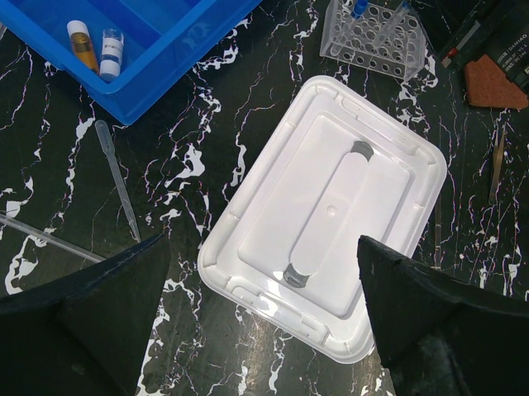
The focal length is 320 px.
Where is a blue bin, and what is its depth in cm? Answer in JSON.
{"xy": [169, 33], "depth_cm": 30.1}
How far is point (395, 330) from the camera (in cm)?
10.5
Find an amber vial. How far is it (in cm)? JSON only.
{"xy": [78, 30], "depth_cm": 34.8}
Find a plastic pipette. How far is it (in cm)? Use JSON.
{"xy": [102, 128], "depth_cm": 35.2}
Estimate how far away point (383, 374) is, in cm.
37.0
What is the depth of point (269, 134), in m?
0.395
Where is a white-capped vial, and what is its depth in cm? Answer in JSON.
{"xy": [112, 37], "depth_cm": 35.1}
